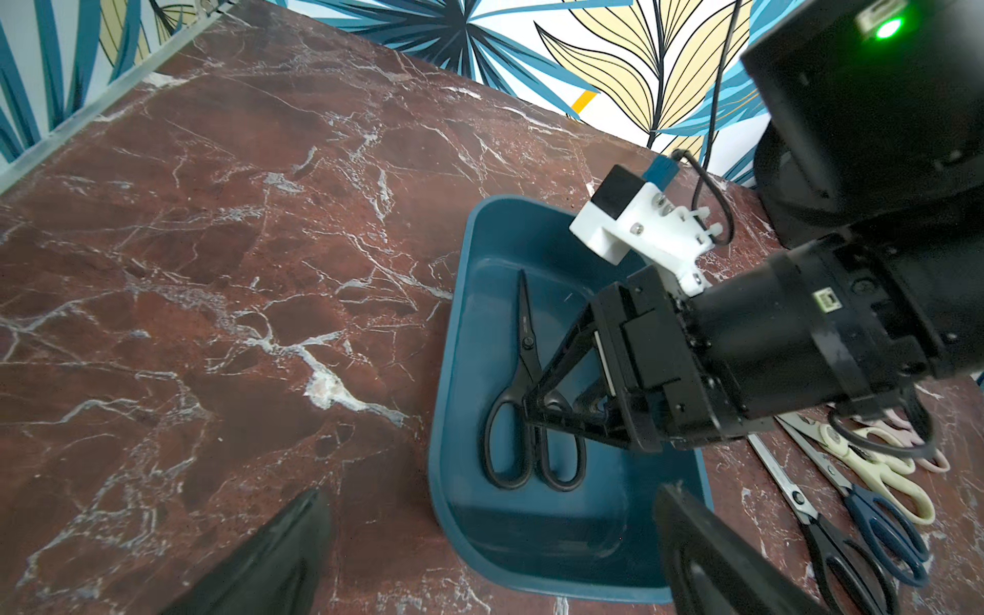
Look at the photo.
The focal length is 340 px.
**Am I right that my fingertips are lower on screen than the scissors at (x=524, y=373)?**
yes

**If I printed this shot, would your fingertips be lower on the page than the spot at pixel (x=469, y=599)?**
no

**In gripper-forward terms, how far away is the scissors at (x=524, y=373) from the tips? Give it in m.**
about 0.156 metres

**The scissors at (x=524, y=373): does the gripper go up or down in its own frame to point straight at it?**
down

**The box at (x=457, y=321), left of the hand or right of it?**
left

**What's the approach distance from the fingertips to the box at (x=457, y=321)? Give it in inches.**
about 4.5 inches

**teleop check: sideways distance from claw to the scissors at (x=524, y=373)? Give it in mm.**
26 millimetres to the right

